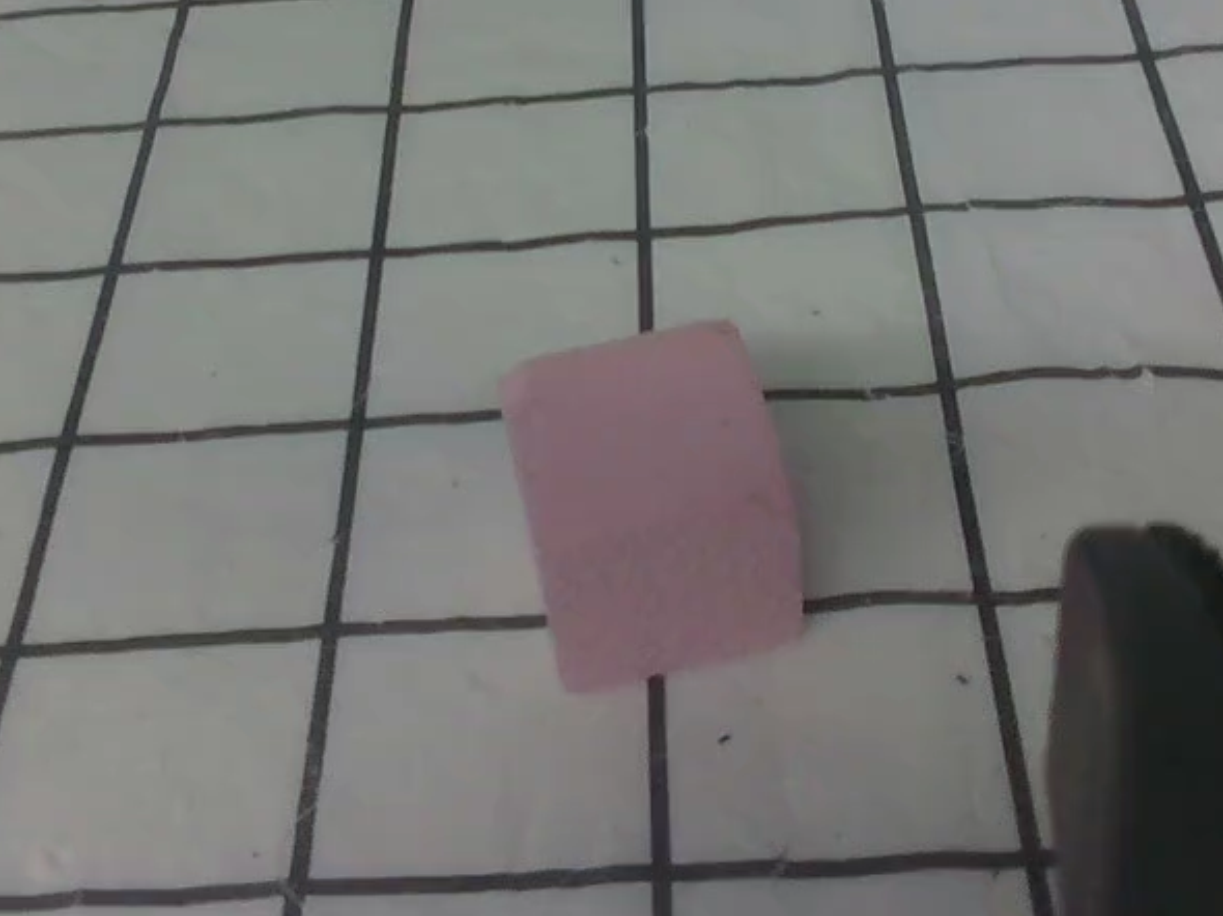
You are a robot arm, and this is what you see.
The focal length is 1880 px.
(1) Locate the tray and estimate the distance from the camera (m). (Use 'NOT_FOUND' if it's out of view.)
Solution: NOT_FOUND
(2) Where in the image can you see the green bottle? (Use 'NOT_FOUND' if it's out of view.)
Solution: NOT_FOUND
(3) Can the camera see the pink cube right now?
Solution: Yes.
